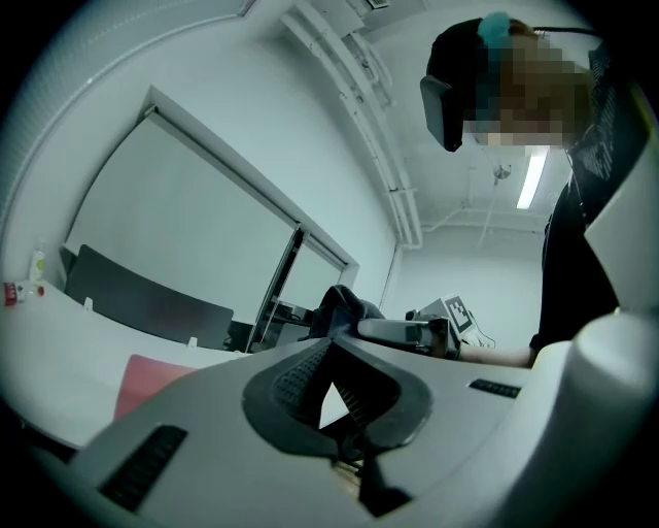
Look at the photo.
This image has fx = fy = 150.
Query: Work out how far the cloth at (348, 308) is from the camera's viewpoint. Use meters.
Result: 0.200 m
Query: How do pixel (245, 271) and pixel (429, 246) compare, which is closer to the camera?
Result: pixel (245, 271)
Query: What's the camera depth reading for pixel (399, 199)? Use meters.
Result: 2.239 m
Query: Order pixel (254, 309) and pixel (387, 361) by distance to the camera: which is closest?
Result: pixel (387, 361)
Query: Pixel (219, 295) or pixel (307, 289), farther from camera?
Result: pixel (307, 289)
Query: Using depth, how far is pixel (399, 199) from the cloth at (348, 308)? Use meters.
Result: 2.528 m
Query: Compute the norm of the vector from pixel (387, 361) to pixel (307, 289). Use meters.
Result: 1.603 m
